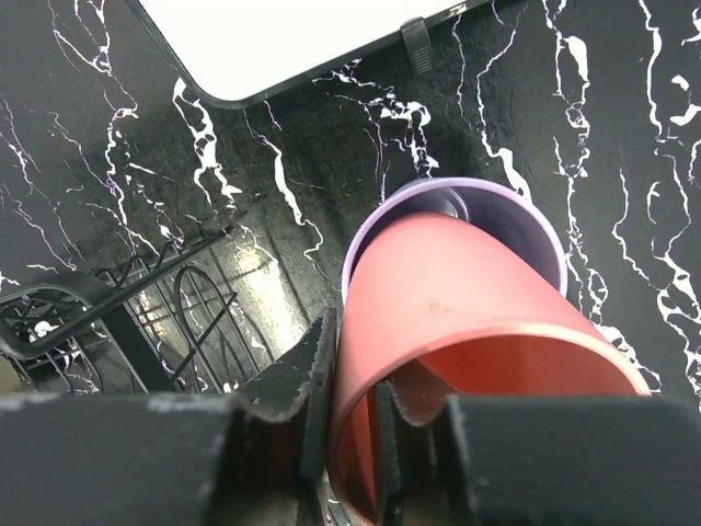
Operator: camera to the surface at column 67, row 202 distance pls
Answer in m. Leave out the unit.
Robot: 0.30
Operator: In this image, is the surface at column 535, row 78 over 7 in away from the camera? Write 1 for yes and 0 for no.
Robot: 1
